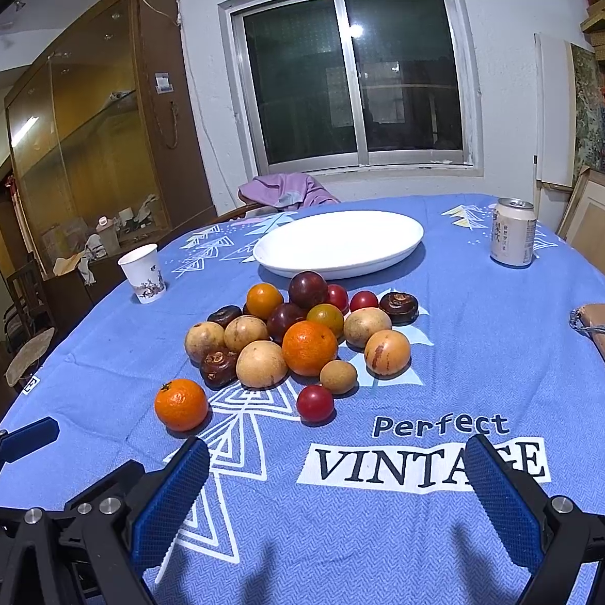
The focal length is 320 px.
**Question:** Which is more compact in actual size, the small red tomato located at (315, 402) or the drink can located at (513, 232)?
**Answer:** small red tomato

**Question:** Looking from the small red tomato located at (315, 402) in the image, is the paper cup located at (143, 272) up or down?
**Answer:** up

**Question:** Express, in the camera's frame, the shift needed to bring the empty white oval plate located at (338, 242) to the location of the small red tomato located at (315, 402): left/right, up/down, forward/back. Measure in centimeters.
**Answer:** left 1.8, down 21.6, back 27.8

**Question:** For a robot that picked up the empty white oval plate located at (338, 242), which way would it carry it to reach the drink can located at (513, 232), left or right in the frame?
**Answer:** right

